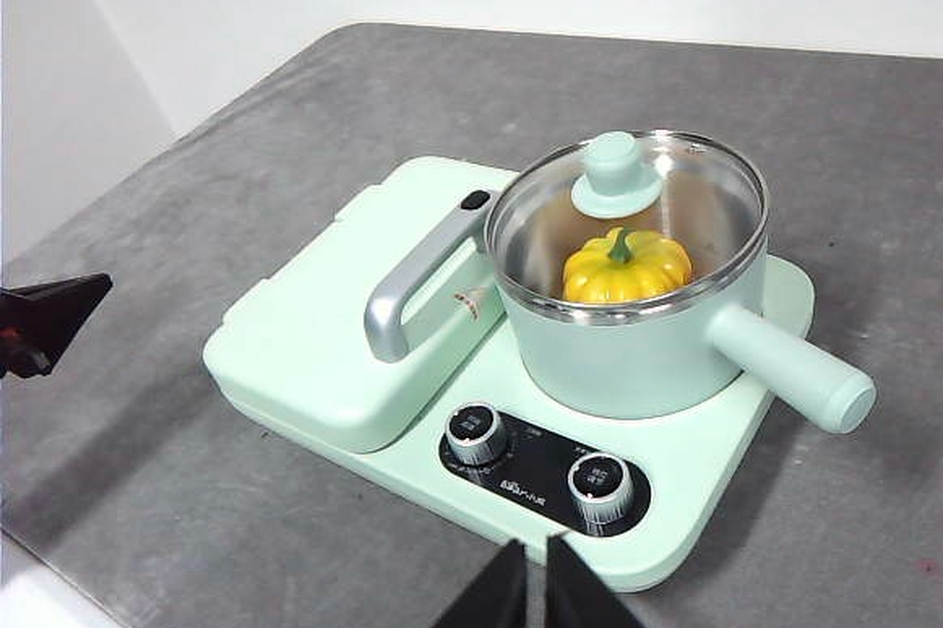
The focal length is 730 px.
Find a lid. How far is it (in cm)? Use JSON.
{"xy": [625, 202], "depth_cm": 39.1}
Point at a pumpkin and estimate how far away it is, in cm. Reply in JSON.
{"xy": [628, 268], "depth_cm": 44.0}
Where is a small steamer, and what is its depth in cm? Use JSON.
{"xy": [641, 348], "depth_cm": 38.0}
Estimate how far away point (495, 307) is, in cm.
49.7
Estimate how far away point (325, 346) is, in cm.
47.1
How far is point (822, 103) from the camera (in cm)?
68.6
